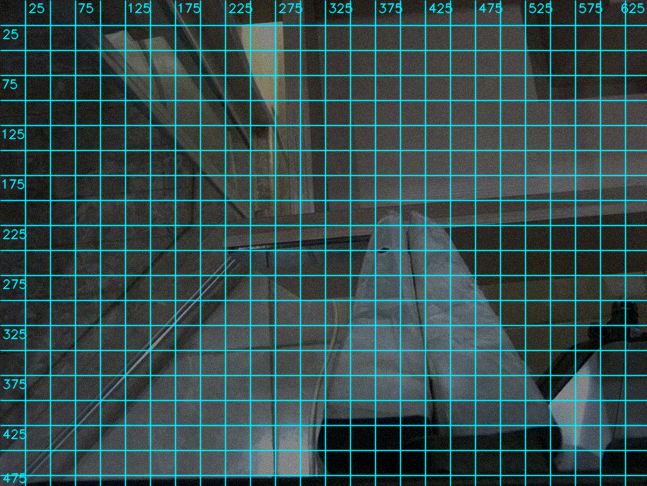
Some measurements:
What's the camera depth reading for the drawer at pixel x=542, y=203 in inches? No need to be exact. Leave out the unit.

8

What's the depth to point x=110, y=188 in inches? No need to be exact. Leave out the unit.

26

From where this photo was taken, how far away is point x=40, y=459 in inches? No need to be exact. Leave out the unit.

22

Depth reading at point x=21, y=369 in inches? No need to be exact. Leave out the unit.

23

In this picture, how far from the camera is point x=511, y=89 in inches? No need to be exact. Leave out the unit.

16

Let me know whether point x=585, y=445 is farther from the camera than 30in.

No

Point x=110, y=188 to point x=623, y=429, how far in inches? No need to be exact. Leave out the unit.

27

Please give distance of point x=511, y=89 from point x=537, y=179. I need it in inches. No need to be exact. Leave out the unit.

4

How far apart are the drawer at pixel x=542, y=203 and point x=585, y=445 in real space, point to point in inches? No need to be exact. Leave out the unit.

10

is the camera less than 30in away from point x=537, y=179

Yes

